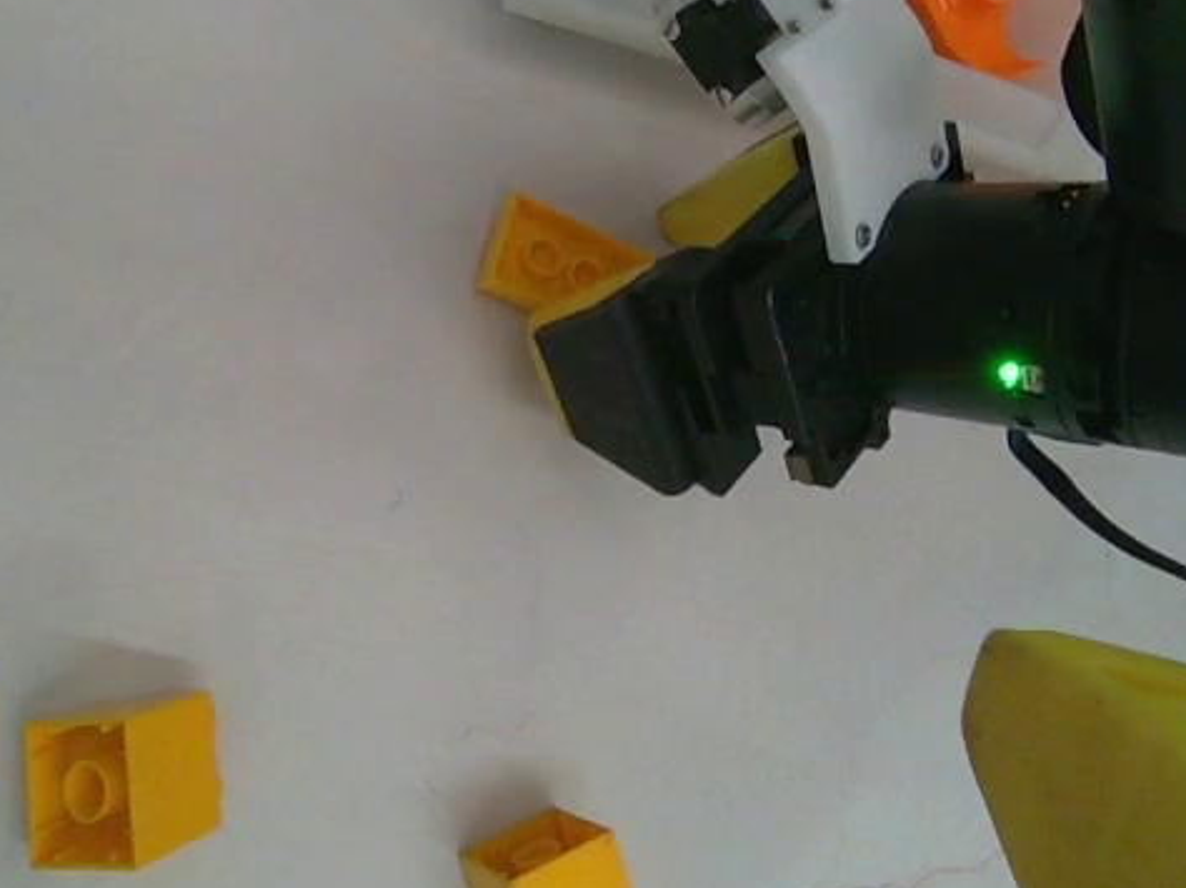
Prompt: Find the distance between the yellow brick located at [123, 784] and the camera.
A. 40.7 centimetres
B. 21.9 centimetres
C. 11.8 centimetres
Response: B.

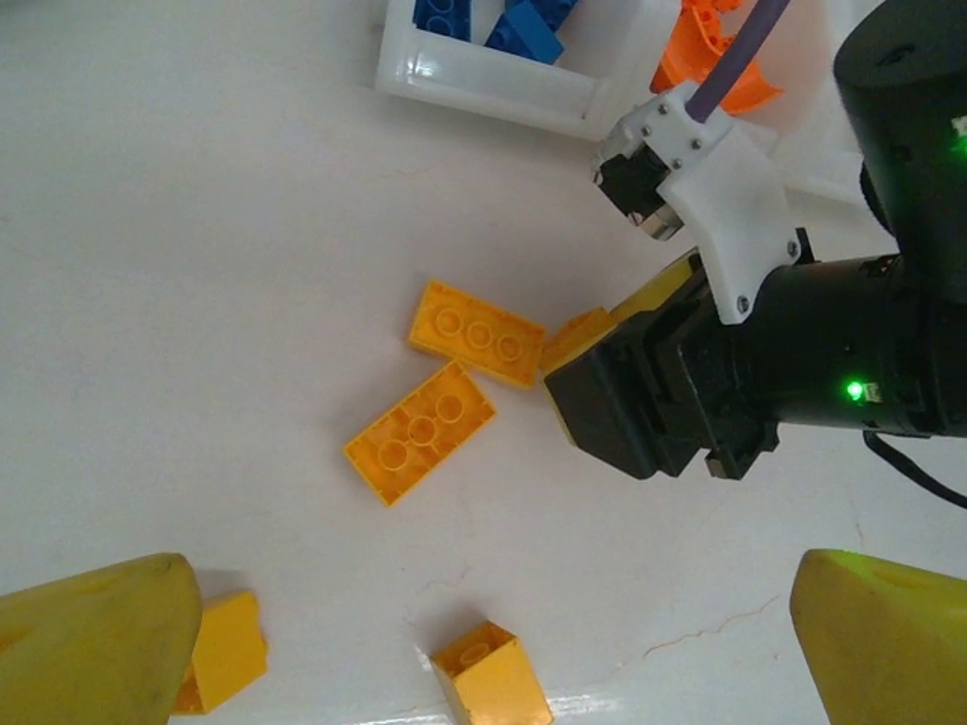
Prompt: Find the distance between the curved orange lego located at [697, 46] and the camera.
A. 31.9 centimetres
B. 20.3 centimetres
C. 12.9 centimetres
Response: A.

